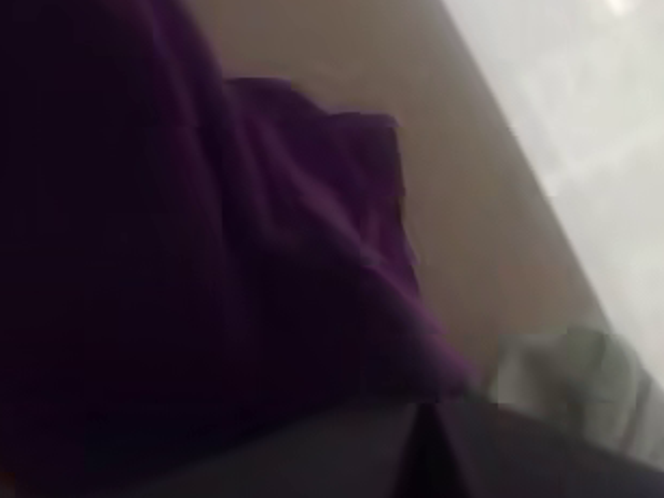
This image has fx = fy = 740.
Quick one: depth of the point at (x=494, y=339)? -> 43.9cm
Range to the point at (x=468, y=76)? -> 51.1cm
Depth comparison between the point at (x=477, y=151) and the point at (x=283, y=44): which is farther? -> The point at (x=477, y=151)
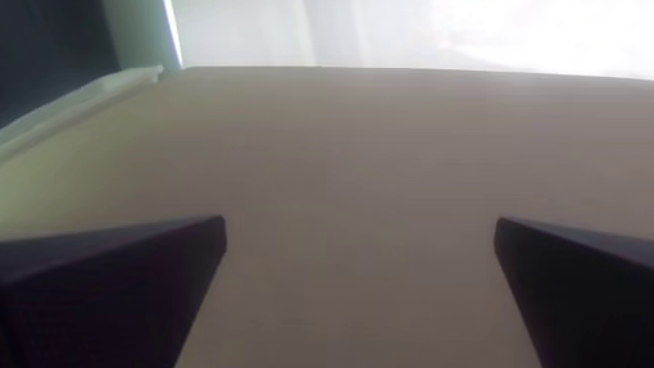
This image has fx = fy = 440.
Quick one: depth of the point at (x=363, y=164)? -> 41.3cm
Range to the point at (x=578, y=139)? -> 35.9cm
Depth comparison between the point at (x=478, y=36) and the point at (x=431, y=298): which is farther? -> The point at (x=478, y=36)
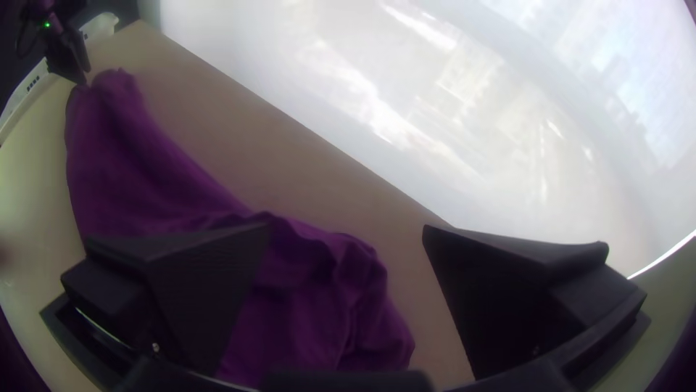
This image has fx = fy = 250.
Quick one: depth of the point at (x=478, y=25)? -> 32.4cm
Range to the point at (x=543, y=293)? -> 3.7cm
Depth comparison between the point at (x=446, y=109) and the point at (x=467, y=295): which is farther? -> The point at (x=446, y=109)
